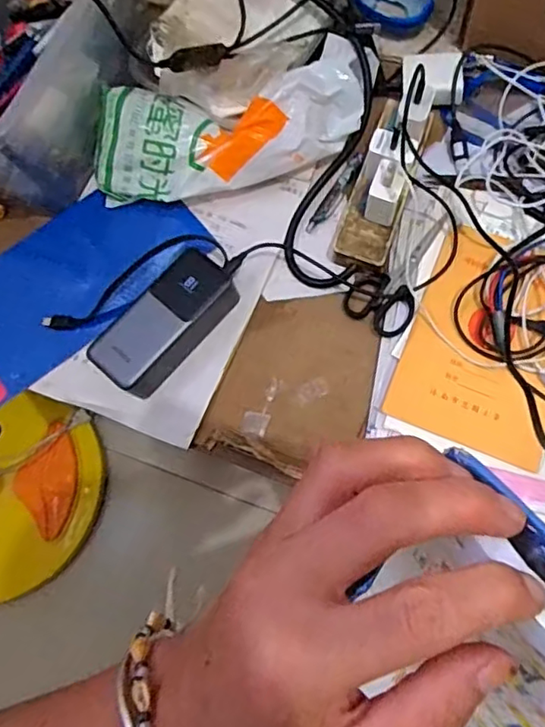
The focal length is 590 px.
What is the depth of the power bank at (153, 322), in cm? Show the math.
Opposite edges: (110, 381), (226, 265)
Physical span ~ 14.3 cm
Span in the image = sqrt((226 - 110)**2 + (381 - 265)**2) = 164 px
Distance = focal length * physical span / span in the image = 590 * 14.3 / 164 = 51.4 cm
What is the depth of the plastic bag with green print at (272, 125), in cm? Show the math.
Opposite edges: (94, 160), (365, 93)
Physical span ~ 26.6 cm
Span in the image = sqrt((365 - 94)**2 + (160 - 93)**2) = 279 px
Distance = focal length * physical span / span in the image = 590 * 26.6 / 279 = 56.3 cm
